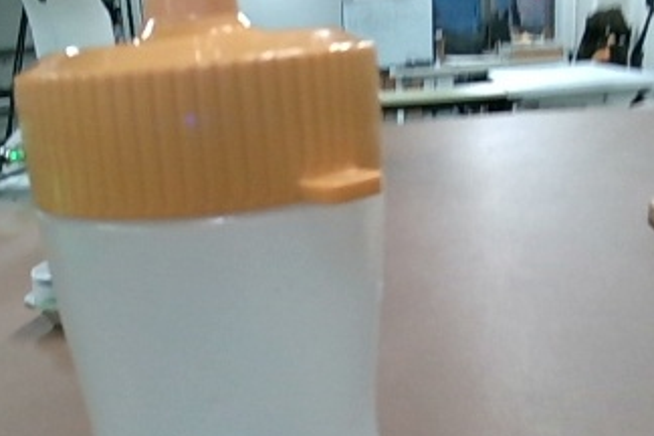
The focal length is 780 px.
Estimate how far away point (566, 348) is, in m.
0.414
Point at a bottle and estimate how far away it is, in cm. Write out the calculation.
Position in the image: (229, 434)
Opposite edges: (70, 351), (378, 324)
Apparent size = sqrt((378 - 70)**2 + (351 - 324)**2) = 309 px
Physical size ~ 4.4 cm
Distance = focal length * physical size / apparent size = 780 * 4.4 / 309 = 11.1 cm
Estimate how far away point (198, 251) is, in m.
0.096
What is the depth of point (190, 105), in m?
0.090
